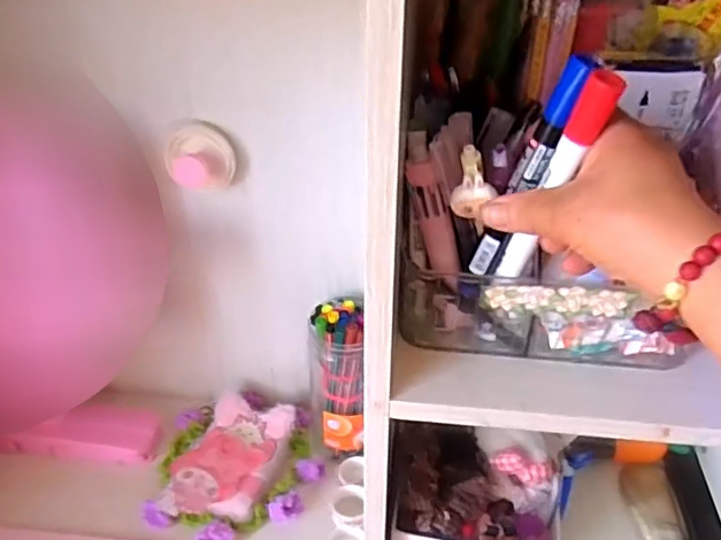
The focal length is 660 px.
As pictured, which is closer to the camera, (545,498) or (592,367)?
(592,367)

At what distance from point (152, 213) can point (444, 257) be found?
0.529 m

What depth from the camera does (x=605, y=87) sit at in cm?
28.9

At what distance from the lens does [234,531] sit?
0.560m

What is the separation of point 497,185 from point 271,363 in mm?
380

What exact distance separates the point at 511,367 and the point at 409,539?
0.177 metres

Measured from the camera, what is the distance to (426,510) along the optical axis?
1.571 feet

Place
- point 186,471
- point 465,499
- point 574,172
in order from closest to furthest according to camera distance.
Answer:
point 574,172 < point 465,499 < point 186,471

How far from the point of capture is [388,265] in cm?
32.2

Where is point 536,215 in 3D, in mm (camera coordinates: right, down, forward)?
(84, -26, 314)

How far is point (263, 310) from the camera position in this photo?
0.623 meters

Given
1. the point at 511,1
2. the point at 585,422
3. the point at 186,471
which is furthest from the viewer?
the point at 186,471

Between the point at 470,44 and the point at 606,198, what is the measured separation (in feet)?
0.604

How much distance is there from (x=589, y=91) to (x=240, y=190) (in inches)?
12.47

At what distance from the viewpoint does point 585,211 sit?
291 millimetres

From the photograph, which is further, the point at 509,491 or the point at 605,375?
the point at 509,491

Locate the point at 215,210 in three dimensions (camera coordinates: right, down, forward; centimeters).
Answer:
(-12.1, -4.9, 55.2)

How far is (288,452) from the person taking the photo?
25.04 inches

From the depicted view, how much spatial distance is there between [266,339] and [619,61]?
15.85 inches

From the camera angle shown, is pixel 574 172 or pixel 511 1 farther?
pixel 511 1

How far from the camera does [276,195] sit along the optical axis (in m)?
0.547

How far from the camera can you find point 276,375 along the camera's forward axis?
672 mm

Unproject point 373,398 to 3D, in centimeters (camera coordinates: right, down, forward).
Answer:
(0.7, 7.4, 37.5)
